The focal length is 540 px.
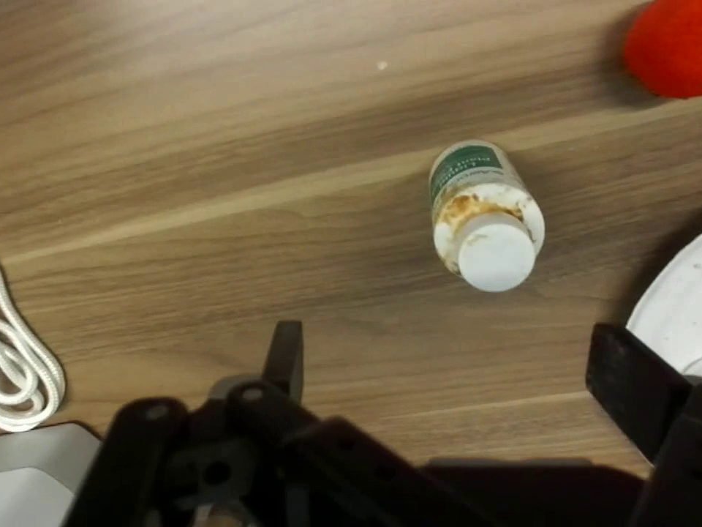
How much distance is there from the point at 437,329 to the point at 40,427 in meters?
0.287

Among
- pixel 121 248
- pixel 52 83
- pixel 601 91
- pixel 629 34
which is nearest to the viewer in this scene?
pixel 629 34

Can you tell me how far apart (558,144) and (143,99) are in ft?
0.680

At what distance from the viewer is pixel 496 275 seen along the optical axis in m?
0.190

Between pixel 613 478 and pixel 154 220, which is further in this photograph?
pixel 154 220

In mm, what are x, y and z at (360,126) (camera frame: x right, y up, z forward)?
(5, 68, 267)

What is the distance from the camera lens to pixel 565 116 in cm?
25.6

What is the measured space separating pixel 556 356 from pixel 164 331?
23.6 cm

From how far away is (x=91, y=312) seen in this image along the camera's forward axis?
0.330 metres

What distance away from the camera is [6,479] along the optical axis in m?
0.332

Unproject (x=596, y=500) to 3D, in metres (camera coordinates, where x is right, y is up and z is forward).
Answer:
(0.040, -0.039, 0.088)

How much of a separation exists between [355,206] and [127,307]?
0.155 meters

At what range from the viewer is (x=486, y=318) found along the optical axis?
30.6 cm

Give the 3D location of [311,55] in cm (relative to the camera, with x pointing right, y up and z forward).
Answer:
(-1.9, 9.9, 25.5)

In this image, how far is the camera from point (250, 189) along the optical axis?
28.6 cm

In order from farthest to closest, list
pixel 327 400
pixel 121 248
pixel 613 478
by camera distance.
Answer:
1. pixel 327 400
2. pixel 121 248
3. pixel 613 478

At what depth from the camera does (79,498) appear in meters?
0.085

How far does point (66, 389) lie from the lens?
0.358m

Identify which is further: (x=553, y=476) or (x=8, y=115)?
(x=8, y=115)

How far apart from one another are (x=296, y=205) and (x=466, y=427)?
0.583 feet

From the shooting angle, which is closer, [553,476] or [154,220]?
[553,476]

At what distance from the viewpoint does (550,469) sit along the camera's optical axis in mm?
95

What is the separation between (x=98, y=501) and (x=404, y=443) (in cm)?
28.9
